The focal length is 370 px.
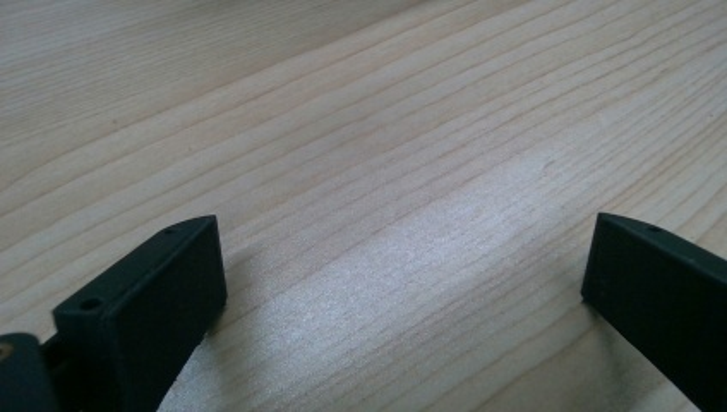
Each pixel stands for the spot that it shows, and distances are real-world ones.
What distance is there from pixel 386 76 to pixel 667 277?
97mm

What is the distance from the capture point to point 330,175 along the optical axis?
0.111m

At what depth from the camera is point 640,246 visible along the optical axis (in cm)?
7.1

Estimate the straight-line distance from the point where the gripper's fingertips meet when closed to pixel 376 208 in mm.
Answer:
11

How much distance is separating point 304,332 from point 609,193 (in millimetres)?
96

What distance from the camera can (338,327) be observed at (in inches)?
3.69

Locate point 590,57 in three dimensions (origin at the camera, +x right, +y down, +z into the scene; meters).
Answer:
(0.082, -0.054, 0.133)

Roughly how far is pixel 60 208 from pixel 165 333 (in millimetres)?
73

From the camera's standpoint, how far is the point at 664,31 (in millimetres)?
139

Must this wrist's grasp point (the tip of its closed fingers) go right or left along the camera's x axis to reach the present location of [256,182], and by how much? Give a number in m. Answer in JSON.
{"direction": "left", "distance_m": 0.042}

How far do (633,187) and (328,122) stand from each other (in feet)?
0.312

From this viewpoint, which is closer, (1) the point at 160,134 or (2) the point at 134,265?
(2) the point at 134,265

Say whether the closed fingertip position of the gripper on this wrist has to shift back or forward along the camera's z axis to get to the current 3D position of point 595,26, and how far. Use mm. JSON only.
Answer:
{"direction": "forward", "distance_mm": 28}

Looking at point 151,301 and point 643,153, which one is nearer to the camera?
point 151,301

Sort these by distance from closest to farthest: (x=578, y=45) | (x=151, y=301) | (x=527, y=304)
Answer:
(x=151, y=301) → (x=527, y=304) → (x=578, y=45)

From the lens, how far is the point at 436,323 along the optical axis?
0.308 feet

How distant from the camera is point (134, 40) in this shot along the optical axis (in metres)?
0.142

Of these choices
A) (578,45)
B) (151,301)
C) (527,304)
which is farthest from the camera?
(578,45)

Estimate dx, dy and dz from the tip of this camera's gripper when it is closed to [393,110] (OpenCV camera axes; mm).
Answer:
(0, -39, 8)

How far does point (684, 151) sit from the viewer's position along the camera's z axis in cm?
11.6

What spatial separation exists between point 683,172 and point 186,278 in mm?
138

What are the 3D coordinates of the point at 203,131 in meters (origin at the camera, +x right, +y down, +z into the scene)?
(-0.052, -0.024, 0.120)

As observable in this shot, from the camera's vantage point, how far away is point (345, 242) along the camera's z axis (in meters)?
0.103

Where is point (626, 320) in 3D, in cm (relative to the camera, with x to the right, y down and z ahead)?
(5.3, 2.3, 7.5)

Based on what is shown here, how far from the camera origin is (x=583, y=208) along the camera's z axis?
0.354ft

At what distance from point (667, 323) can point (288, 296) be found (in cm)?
8.1
